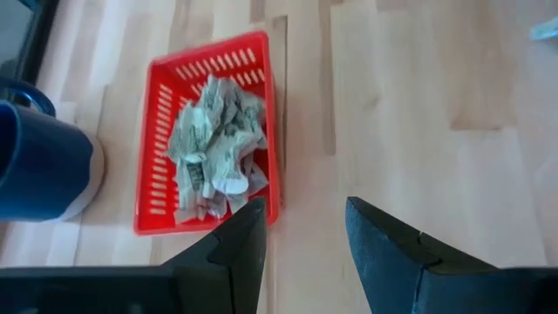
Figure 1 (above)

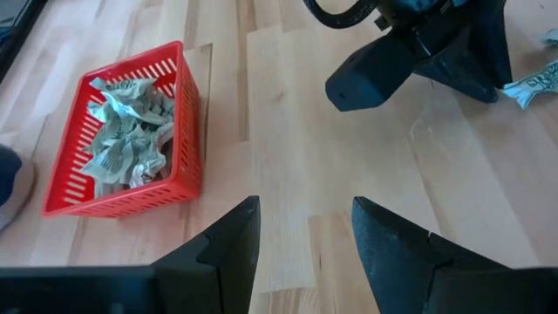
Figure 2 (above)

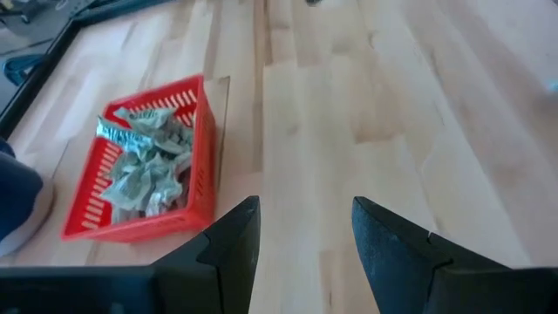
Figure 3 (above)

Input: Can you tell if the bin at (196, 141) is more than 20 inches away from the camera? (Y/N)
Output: N.
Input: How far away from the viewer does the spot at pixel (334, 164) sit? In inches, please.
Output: 10 inches.
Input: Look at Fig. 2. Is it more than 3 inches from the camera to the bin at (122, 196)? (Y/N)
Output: Y.
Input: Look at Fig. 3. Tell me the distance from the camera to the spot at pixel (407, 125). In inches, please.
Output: 10 inches.
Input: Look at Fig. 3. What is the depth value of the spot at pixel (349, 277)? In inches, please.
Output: 8 inches.
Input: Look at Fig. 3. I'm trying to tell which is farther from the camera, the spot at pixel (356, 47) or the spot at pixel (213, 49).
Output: The spot at pixel (213, 49).
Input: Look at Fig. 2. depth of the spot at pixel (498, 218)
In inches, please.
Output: 7 inches.
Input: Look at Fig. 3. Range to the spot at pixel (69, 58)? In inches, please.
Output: 20 inches.
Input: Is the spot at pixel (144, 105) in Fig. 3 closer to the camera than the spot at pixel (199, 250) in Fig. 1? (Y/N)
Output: N.
